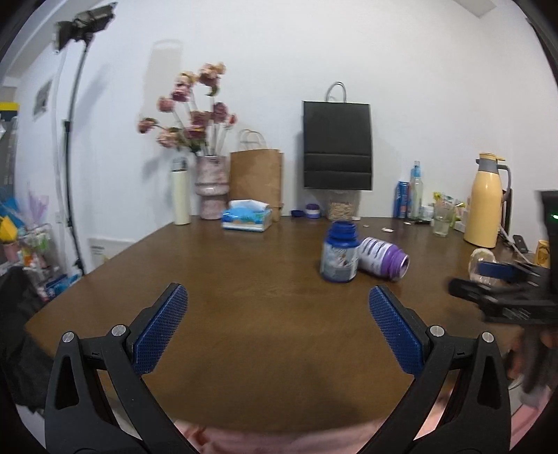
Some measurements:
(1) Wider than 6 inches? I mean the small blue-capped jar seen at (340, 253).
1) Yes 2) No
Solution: 2
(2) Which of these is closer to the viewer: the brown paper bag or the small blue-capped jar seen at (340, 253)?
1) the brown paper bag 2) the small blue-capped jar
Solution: 2
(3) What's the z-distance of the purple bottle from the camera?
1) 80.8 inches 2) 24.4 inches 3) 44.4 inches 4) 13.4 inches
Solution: 4
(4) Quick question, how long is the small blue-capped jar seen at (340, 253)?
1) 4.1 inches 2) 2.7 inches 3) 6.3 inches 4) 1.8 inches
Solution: 1
